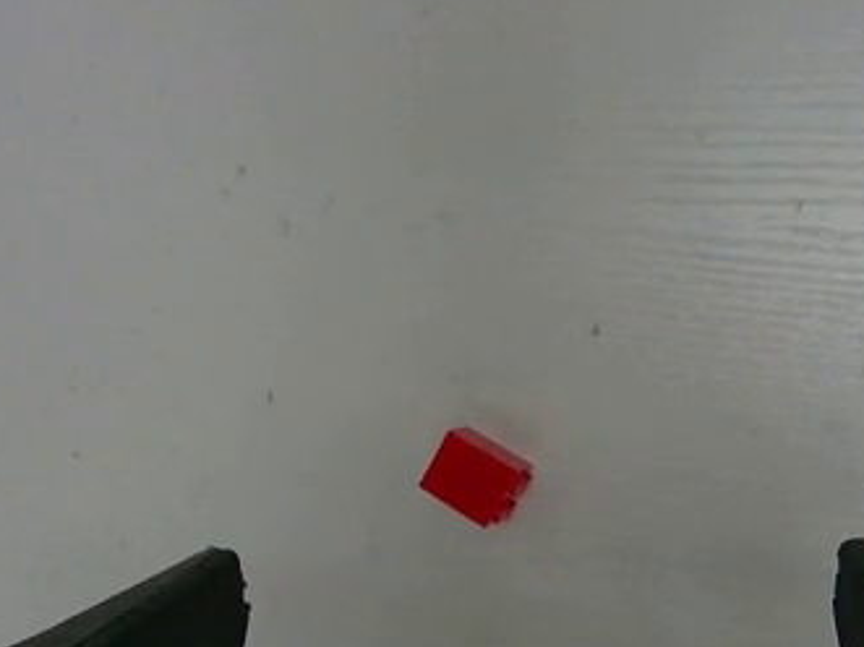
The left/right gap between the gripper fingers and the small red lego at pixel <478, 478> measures 1.7 cm left.
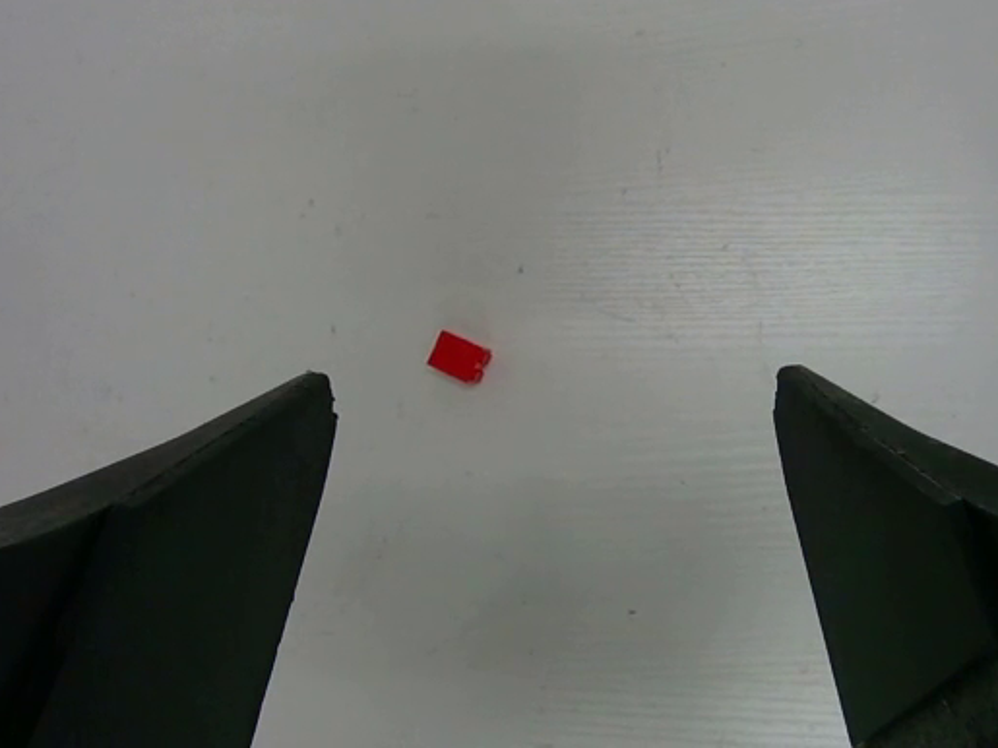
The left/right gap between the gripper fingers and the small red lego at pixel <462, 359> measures 4.2 cm left.
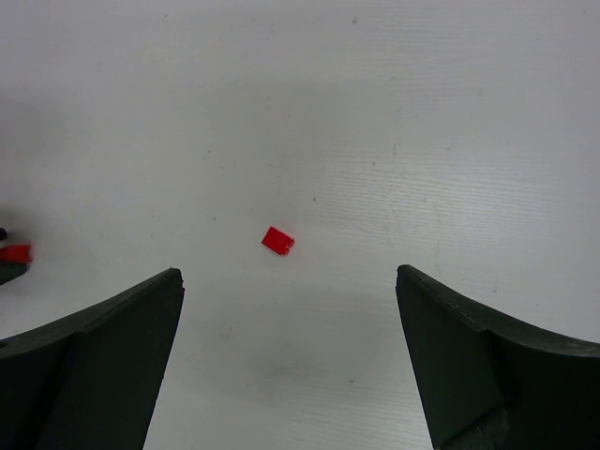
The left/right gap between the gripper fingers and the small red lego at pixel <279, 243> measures 1.2 cm left.
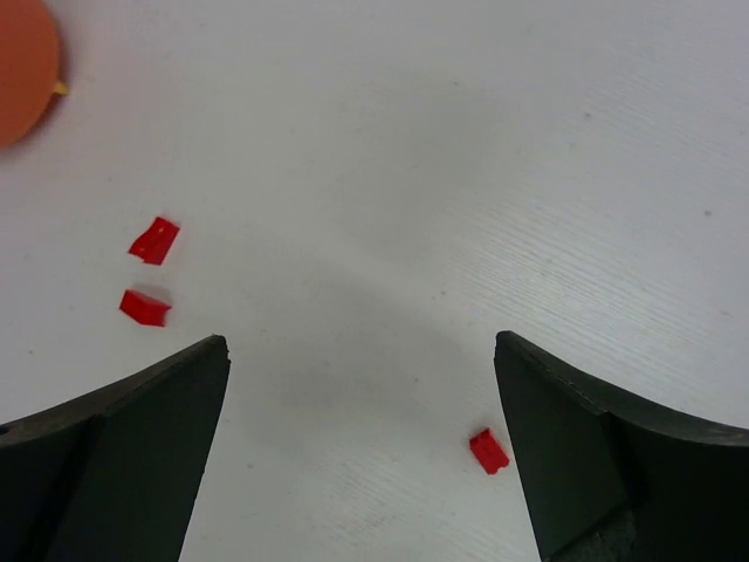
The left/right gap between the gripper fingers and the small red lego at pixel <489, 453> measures 7.3 cm right.
